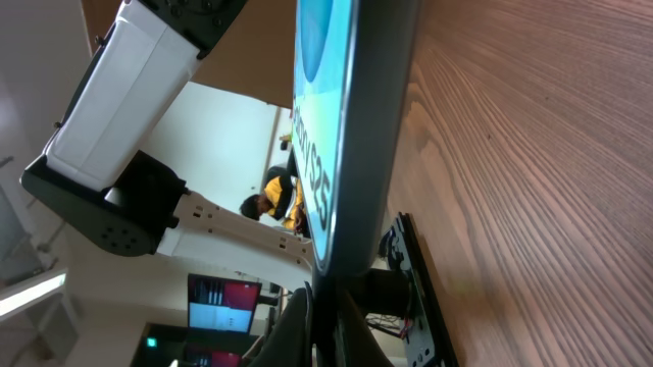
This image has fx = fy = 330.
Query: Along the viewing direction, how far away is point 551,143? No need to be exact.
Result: Approximately 12 in.
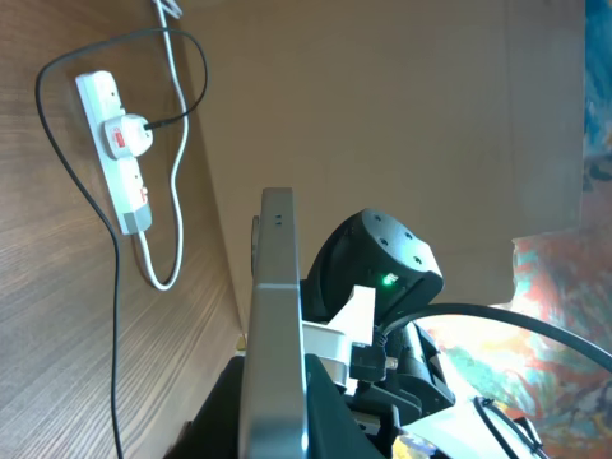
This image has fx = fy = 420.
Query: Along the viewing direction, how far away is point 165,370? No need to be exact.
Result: Approximately 23 in.
